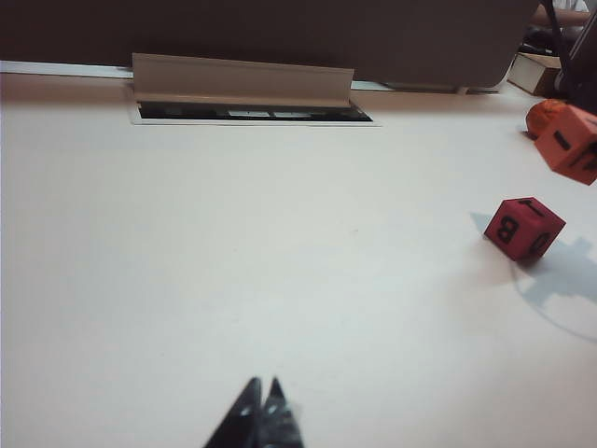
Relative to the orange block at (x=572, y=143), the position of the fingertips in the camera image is lower.
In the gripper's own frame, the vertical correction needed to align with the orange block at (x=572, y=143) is 51 millimetres down.
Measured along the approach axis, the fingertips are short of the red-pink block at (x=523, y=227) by 343 millimetres.
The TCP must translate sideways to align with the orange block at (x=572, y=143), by 262 millimetres to the right.
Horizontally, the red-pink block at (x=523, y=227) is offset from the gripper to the right.
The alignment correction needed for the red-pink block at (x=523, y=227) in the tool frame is 243 millimetres to the right and 148 millimetres down.
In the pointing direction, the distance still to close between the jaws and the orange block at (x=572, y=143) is 335 millimetres.
